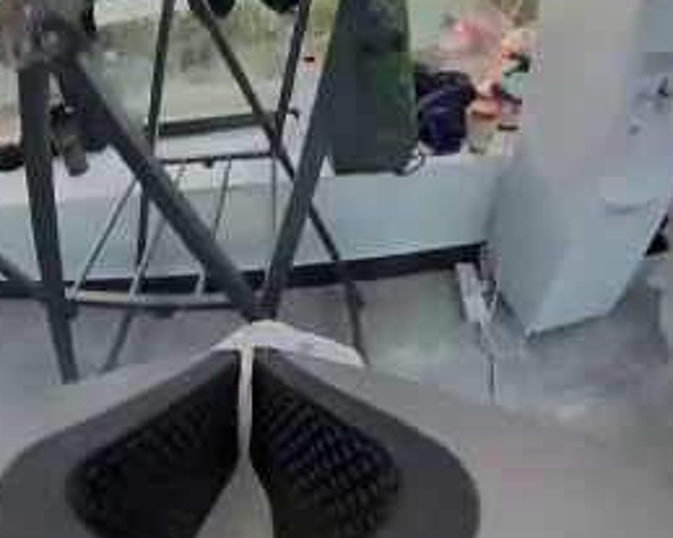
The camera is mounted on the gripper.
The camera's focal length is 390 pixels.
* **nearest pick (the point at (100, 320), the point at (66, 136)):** the point at (66, 136)
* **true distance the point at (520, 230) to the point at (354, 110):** 50.7 cm
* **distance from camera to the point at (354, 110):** 86.4 cm
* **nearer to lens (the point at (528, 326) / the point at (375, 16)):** the point at (375, 16)
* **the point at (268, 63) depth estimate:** 100.7 cm
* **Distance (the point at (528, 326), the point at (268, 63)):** 100.0 cm
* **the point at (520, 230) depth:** 97.3 cm
